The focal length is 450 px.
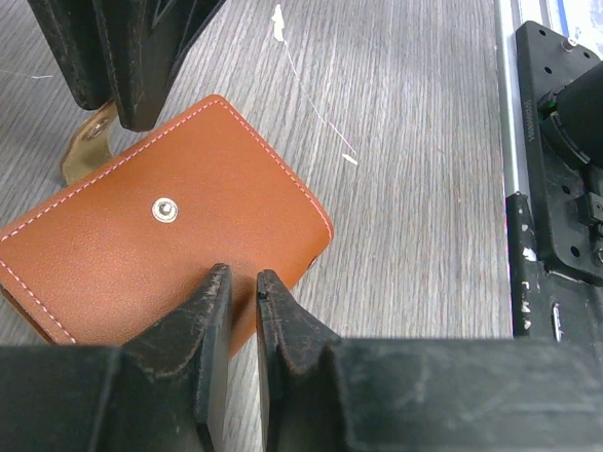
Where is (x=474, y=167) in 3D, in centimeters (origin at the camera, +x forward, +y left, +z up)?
(26.1, -9.6, 3.3)

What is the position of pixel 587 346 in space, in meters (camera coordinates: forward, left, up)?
(0.237, -0.141, -0.060)

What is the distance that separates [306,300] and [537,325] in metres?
0.123

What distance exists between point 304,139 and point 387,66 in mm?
88

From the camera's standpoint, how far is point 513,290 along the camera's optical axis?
0.236m

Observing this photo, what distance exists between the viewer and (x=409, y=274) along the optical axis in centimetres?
21.0

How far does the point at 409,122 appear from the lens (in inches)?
10.04

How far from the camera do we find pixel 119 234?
0.135 meters

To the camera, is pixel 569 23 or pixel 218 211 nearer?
pixel 218 211

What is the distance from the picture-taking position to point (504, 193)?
26.5cm

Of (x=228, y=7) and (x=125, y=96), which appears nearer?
(x=125, y=96)

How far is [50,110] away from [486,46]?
28.6cm

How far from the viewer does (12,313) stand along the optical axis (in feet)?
0.442

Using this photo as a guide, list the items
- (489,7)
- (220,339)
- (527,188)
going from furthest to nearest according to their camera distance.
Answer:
(489,7) → (527,188) → (220,339)

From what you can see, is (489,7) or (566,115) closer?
(566,115)

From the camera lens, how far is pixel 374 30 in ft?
0.913

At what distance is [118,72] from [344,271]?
0.404 ft

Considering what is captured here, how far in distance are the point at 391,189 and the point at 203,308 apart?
0.148 meters

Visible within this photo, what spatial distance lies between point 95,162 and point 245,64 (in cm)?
10.4

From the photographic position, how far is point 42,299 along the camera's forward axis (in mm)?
119

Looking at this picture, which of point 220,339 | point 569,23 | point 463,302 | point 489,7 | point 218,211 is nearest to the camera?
point 220,339

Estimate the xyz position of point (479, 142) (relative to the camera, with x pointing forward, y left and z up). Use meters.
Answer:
(0.273, -0.103, 0.049)

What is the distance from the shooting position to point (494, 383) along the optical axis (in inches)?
1.34
